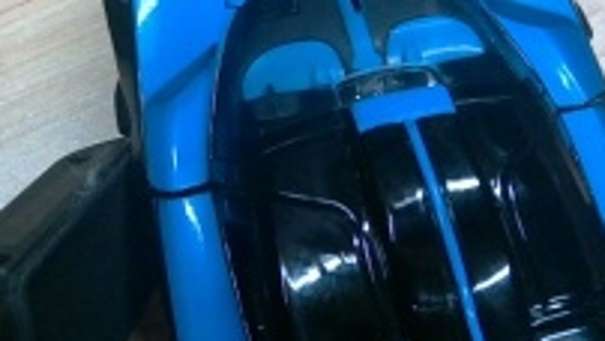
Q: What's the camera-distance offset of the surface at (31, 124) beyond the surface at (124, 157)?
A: 28 mm
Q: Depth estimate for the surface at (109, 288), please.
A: 79 mm
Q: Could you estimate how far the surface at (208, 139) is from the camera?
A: 81 mm
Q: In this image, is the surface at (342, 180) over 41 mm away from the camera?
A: yes
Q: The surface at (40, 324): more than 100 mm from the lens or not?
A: no
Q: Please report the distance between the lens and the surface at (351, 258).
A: 70 mm
